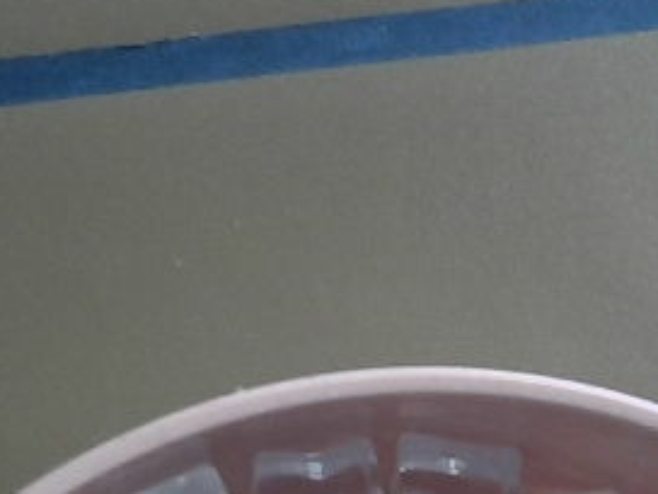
Q1. What's the camera's distance to the surface at (608, 342) (cm)?
A1. 25.6

Q2. What's the camera's distance to the surface at (52, 52) (cm)?
A2. 24.8

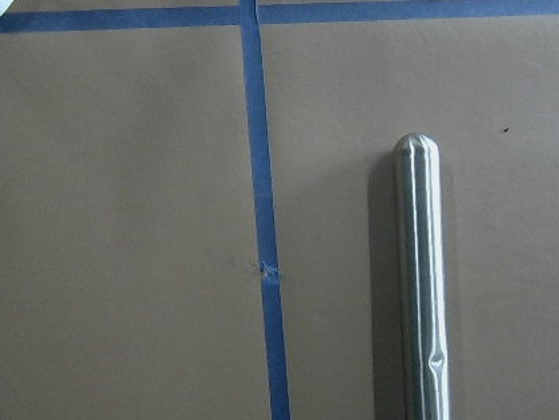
Q3. What's the camera's distance to the surface at (483, 298) (cm)?
A3. 33.9

Q4. What's the camera's distance to the surface at (437, 286) (cm)?
A4. 32.0

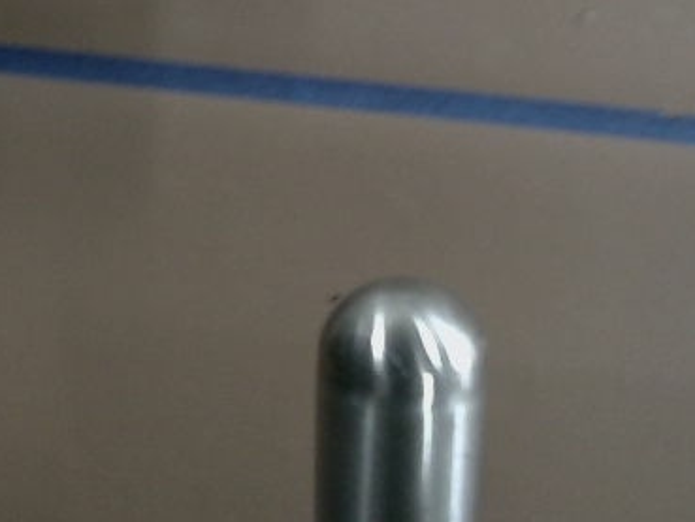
Q5. What's the camera's distance to the surface at (673, 436) (cm)?
A5. 28.7

Q6. What's the camera's distance to the surface at (599, 357) (cm)?
A6. 28.7

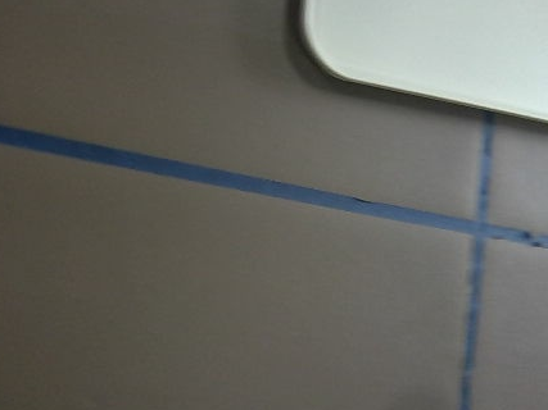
Q7. What's the camera's distance to the surface at (404, 64) (cm)?
A7. 41.4

Q8. What's the camera's distance to the surface at (27, 109) (cm)?
A8. 31.1

